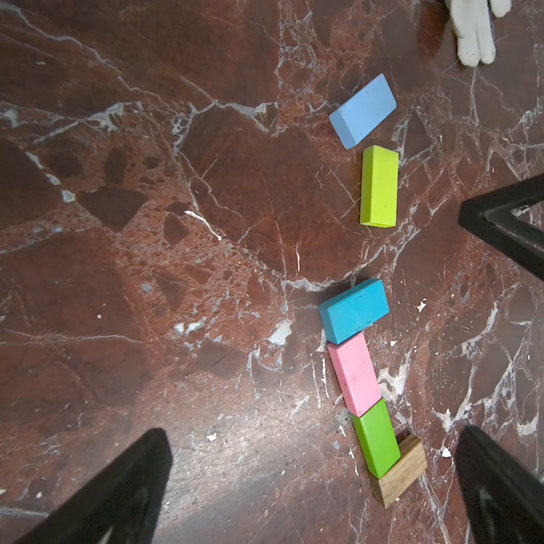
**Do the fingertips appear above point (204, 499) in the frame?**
yes

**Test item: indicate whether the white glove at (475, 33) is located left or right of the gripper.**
right

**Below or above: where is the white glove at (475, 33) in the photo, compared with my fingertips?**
above

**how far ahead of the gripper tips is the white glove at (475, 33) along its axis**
around 348 millimeters

